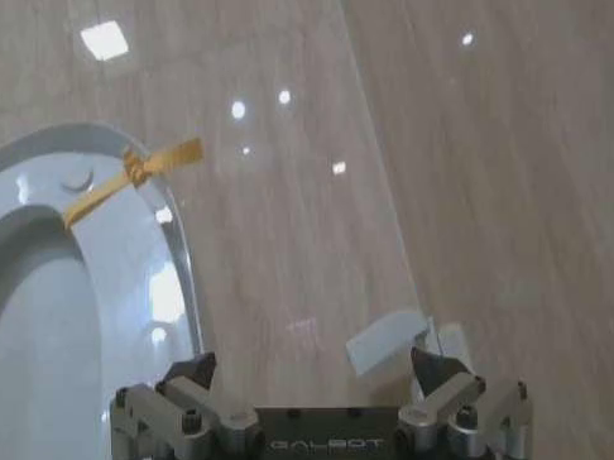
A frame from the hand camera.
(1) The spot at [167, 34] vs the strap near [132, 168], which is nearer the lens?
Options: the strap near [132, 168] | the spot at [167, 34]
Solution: the strap near [132, 168]
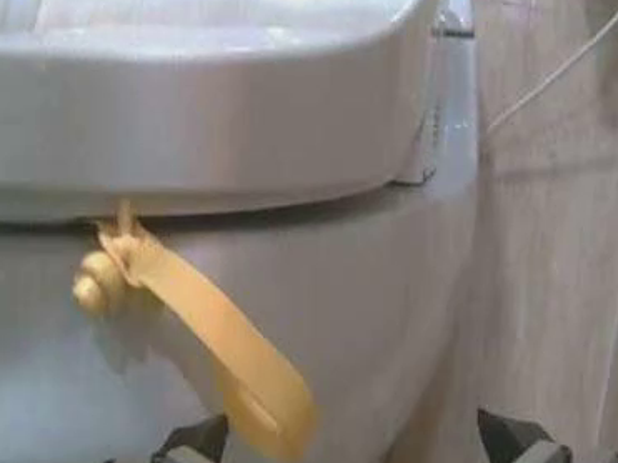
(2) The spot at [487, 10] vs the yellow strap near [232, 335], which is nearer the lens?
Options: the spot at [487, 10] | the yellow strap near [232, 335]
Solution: the yellow strap near [232, 335]
